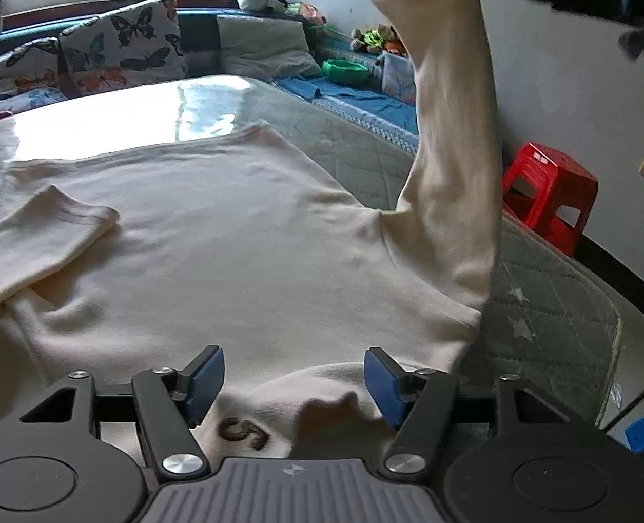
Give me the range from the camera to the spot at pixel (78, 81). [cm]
It's about 122.5 centimeters away.
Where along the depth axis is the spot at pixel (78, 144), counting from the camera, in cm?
Roughly 30.9 centimeters.
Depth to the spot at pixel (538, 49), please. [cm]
Roughly 136.7 centimeters from the viewpoint.
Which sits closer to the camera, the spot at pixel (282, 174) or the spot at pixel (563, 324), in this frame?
The spot at pixel (563, 324) is nearer.
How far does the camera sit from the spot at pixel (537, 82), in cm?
144.2 centimeters or so.
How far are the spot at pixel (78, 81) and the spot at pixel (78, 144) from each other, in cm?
It's about 136.7 centimeters.
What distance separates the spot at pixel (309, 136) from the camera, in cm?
The camera is 41.1 centimeters from the spot at pixel (309, 136).
